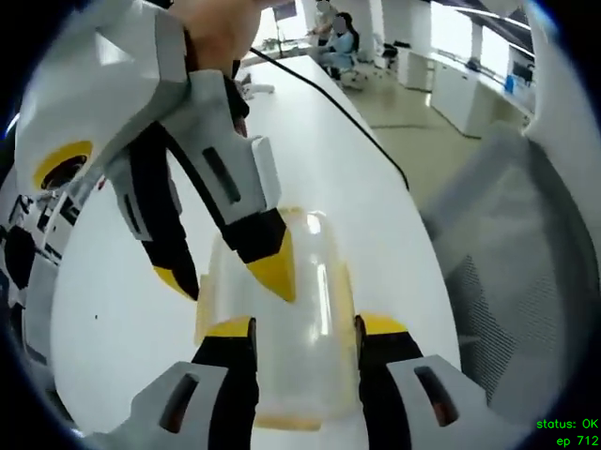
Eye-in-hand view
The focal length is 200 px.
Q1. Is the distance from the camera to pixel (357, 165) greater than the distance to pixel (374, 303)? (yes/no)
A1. Yes.

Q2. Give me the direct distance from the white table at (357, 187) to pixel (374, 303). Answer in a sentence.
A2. The estimated distance from pixel (374, 303) to the white table at (357, 187) is 6.4in.

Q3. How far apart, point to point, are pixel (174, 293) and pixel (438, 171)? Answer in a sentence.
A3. The straight-line distance between pixel (174, 293) and pixel (438, 171) is 71.8in.

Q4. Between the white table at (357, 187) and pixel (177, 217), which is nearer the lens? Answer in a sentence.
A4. In this photo, of pixel (177, 217) and the white table at (357, 187), the one closer to the camera is pixel (177, 217).

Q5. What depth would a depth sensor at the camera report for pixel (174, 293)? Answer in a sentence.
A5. The distance from the camera to pixel (174, 293) is 8.6in.

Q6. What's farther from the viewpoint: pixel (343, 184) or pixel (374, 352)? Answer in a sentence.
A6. Of the two, pixel (343, 184) and pixel (374, 352), the farther is pixel (343, 184).

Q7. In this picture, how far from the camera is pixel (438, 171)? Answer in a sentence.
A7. From where the picture was taken, pixel (438, 171) is about 54.0in away.

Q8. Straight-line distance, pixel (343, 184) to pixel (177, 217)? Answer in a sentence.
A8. Measured in 3D, the distance from pixel (343, 184) to pixel (177, 217) is 9.0in.

